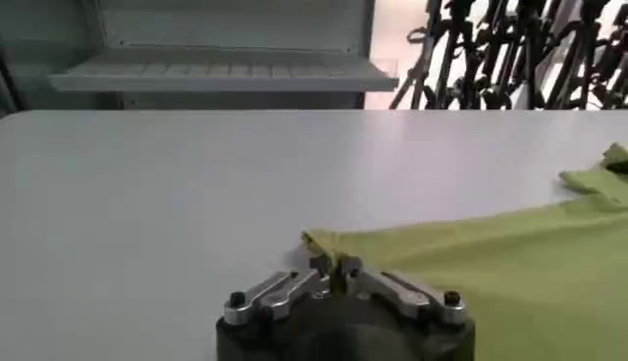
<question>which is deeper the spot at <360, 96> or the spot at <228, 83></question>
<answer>The spot at <360, 96>.</answer>
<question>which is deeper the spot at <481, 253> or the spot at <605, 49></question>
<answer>The spot at <605, 49>.</answer>
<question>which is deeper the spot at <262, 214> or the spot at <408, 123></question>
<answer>The spot at <408, 123>.</answer>
